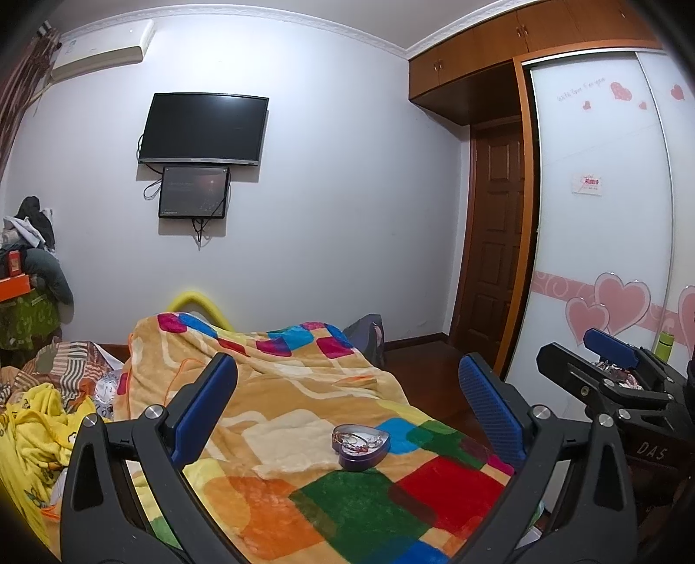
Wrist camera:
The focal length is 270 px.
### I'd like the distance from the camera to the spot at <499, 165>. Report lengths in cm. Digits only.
175.6

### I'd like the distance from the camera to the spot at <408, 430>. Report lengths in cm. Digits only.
45.9

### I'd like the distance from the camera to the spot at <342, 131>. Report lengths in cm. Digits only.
158.3

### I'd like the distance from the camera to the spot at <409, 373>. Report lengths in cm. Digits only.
179.5

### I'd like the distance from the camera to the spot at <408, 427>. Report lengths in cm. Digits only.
46.7

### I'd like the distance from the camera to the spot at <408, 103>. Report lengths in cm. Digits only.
174.5

